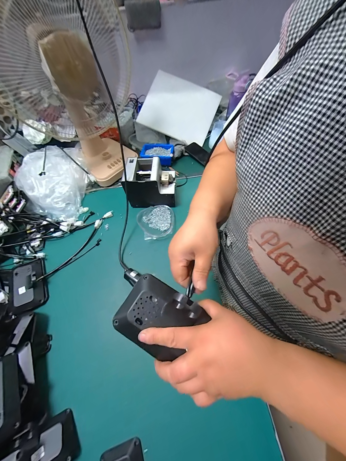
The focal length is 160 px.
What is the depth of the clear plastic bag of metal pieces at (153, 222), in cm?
61.0
